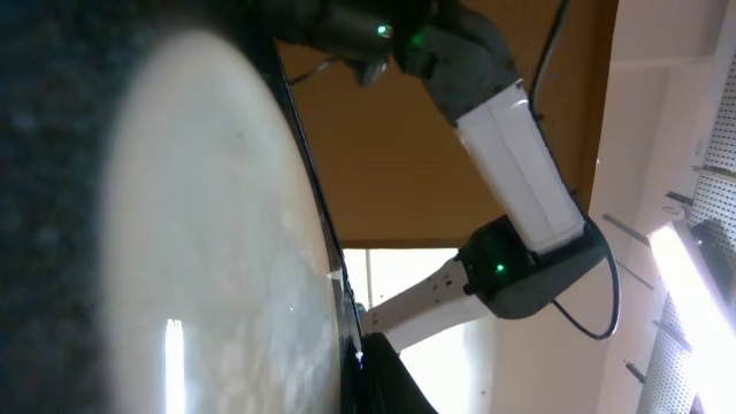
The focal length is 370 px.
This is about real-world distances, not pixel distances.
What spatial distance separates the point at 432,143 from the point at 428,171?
0.075 metres

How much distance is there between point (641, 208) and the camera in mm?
2222

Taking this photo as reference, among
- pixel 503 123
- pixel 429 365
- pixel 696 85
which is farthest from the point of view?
pixel 429 365

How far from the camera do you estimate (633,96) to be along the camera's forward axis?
6.505ft

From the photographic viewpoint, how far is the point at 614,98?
199.8 cm

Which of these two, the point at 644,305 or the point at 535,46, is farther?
the point at 644,305

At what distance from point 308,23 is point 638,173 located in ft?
8.179

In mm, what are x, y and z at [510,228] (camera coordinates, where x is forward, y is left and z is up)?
(393, -148, -22)

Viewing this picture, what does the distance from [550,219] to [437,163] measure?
61.1cm

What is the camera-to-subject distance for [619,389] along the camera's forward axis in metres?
2.655

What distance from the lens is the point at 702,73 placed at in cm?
191.5

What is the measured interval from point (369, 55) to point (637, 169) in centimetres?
244.2

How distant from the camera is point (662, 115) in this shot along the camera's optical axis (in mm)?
2004

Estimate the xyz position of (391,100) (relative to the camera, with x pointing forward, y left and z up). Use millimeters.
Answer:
(872, -51, 250)

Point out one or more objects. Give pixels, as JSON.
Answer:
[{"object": "phone", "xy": [207, 230]}]

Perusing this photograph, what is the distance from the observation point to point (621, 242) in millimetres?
2330

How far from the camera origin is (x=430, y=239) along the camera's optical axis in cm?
102.7

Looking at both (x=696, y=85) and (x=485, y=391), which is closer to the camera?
(x=696, y=85)
